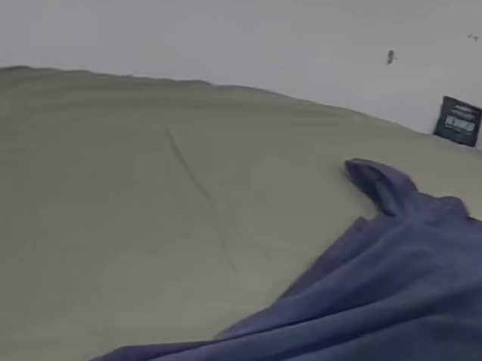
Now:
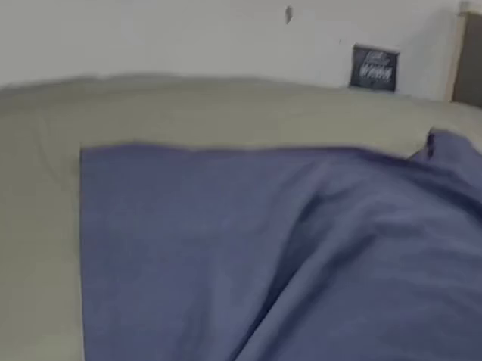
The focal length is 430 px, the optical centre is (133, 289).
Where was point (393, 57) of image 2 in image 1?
[478, 113]
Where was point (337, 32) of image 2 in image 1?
[430, 81]
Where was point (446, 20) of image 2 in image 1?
out of view
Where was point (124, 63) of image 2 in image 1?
[234, 74]
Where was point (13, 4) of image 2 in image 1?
[142, 1]
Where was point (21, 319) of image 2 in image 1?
[183, 293]
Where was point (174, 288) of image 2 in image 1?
[290, 292]
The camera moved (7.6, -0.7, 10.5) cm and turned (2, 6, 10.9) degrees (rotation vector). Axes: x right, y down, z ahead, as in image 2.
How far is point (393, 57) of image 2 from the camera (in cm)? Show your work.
Same point in image 1: (478, 113)
Lens distortion: too large to triangulate
Depth by eye ≈ 103.8 cm
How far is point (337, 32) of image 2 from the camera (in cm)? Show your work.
Same point in image 1: (430, 81)
Lens distortion: too large to triangulate
Depth by eye ≈ 99.9 cm
